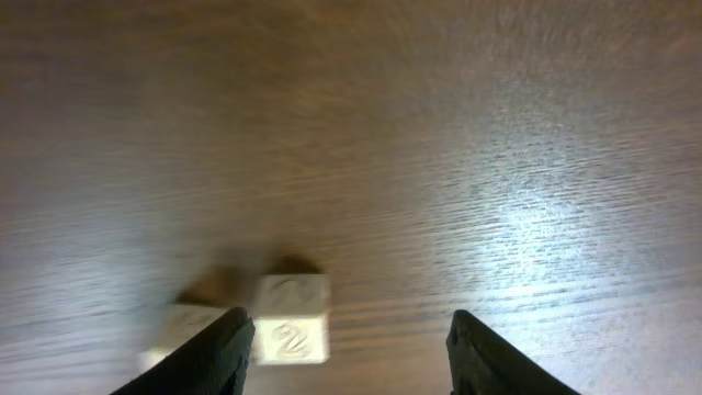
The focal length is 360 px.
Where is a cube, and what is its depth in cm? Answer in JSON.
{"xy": [291, 341], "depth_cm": 16.8}
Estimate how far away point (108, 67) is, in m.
0.139
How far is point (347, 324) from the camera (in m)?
0.203
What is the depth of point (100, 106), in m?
0.146
